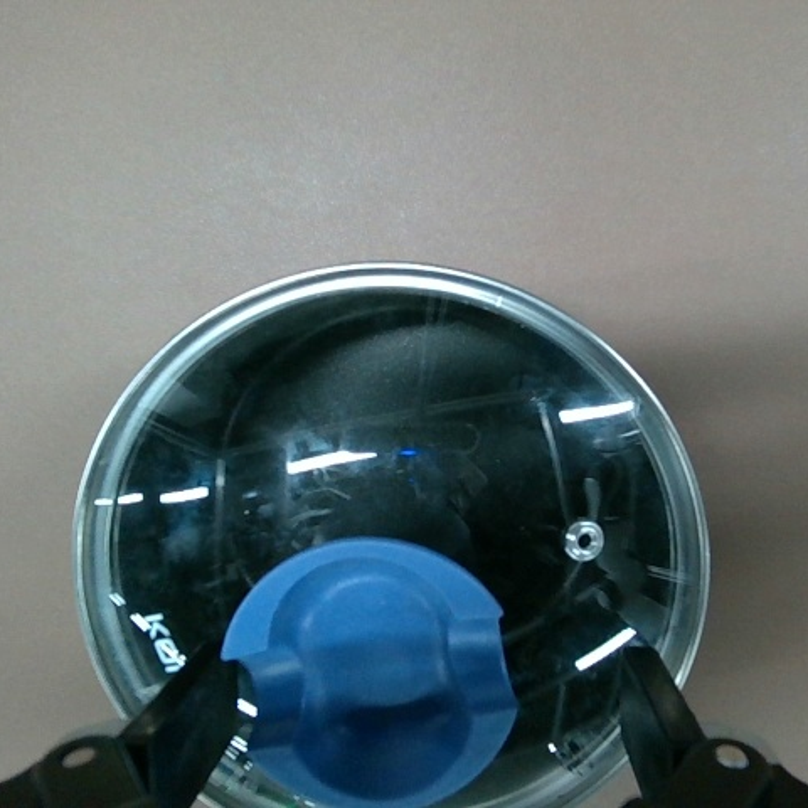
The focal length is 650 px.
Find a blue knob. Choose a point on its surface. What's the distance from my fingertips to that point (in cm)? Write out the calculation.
Where the fingertips would meet: pixel (432, 658), depth ≈ 16.4 cm
Blue knob: pixel (372, 665), depth ≈ 14.0 cm
Forward = object depth − fingertip depth = 14.0 − 16.4 = -2.4 cm
Right of the fingertips ≈ -1.1 cm
Down from the fingertips ≈ -0.8 cm
Distance = √(forward² + right² + down²) = √((-2.4)² + (-1.1)² + (-0.8)²) = 2.8 cm
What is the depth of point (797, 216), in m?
0.254
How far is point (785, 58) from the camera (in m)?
0.244
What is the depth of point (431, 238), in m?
0.250
